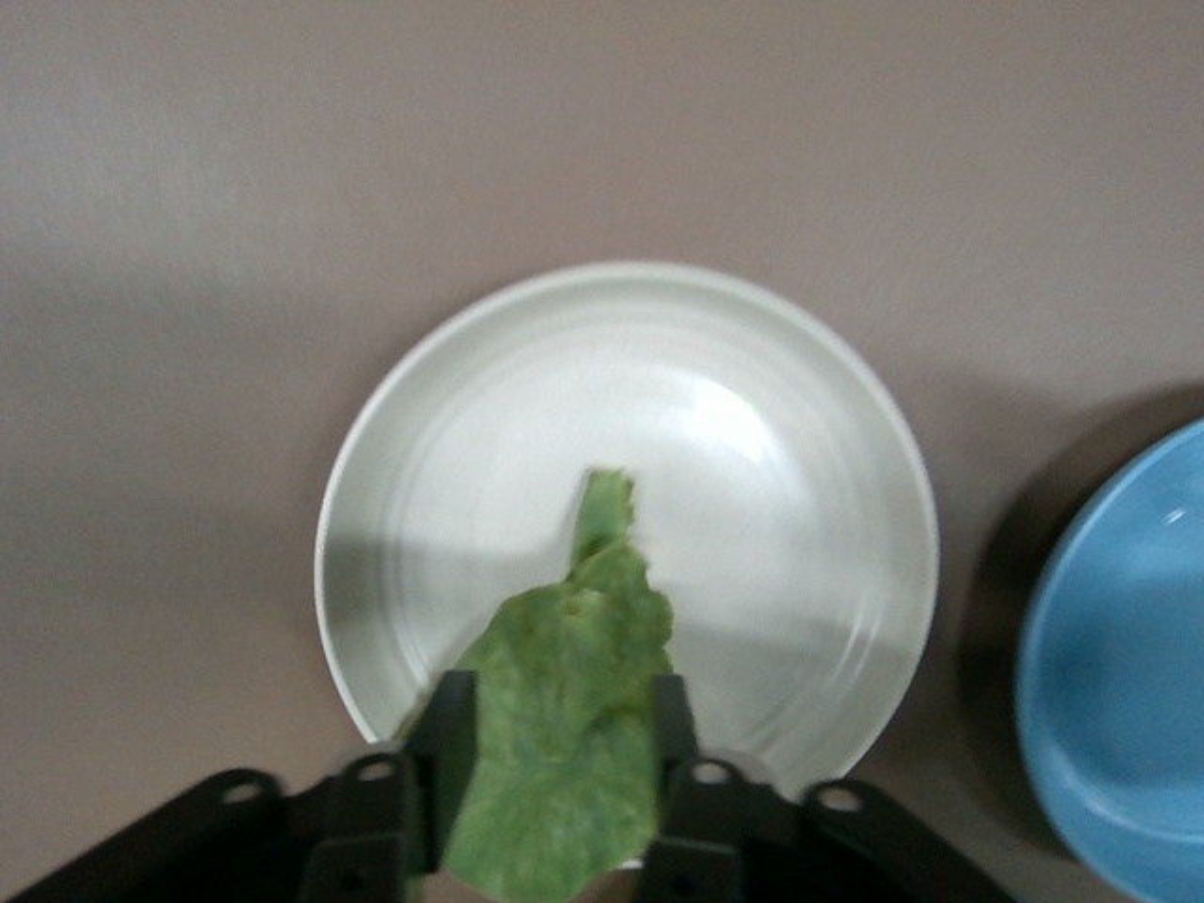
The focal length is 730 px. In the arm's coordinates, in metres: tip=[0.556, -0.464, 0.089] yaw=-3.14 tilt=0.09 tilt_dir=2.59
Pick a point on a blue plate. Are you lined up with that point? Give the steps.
Blue plate: pixel (1110, 685)
Where the gripper would land: (561, 703)
Offset right in the image: about 0.193 m
Offset up in the image: about -0.032 m (measured parallel to the ground, though from here the point appears above the landing spot)
Image right, in the arm's axes = (cos(yaw), sin(yaw)) = (cos(-3.14), sin(-3.14)) = (-1.000, -0.002)
Image up, in the arm's axes = (-sin(yaw), cos(yaw)) = (0.002, -1.000)
Move = offset right * image right + offset up * image up = 0.193 * (-1.000, -0.002) + (-0.032) * (0.002, -1.000) = (-0.193, 0.032) m
Goal = tip + move = (0.556, -0.464) + (-0.193, 0.032) = (0.363, -0.432) m
Distance to move = sqrt((-0.193)^2 + 0.032^2) = 0.196 m
Lined up (within 0.02 m)? 0.196 >= 0.02, so no
